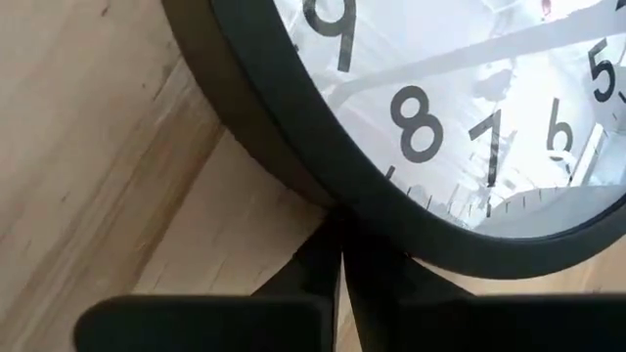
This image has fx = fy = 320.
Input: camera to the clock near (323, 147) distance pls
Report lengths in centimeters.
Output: ~7.7 cm.
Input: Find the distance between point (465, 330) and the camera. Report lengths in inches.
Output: ~1.5 in.
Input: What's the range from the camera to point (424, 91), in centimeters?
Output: ~11.3 cm.
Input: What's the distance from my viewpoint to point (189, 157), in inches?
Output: ~3.7 in.
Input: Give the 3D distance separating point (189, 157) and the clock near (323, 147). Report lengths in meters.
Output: ~0.043 m.
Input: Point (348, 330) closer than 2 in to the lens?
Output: No.
